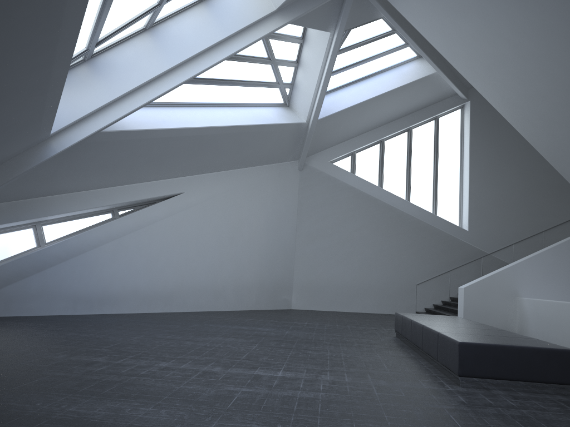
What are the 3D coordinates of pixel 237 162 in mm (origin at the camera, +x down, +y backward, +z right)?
(-1756, -17019, -1641)

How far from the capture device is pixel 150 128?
12937 mm

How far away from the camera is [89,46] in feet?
33.4

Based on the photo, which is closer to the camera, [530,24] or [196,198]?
[530,24]

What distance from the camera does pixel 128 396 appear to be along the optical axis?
4.83m

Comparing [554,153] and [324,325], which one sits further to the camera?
[554,153]

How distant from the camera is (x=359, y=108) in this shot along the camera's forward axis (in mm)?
19324

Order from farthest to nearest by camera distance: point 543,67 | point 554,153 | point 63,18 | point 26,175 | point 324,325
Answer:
point 554,153, point 324,325, point 26,175, point 543,67, point 63,18

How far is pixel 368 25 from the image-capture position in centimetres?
1753

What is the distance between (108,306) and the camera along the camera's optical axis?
12926mm

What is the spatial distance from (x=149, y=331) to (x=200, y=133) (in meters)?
6.59

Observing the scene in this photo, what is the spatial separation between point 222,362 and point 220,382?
1.29 m

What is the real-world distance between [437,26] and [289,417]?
11.6 metres

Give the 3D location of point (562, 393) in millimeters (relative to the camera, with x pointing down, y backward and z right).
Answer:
(2259, -6191, 3480)

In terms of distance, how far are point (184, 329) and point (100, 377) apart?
5.05 metres

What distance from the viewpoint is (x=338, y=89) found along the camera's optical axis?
1939 cm

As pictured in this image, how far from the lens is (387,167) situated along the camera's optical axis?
2159cm

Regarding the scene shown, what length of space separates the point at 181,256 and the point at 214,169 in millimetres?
3163

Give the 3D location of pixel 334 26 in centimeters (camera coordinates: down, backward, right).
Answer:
(-576, -1522, 152)

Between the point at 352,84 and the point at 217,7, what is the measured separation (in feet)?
28.4

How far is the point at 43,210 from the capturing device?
39.2 ft

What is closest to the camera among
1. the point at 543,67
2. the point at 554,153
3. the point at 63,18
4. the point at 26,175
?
the point at 63,18

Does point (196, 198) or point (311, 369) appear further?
point (196, 198)
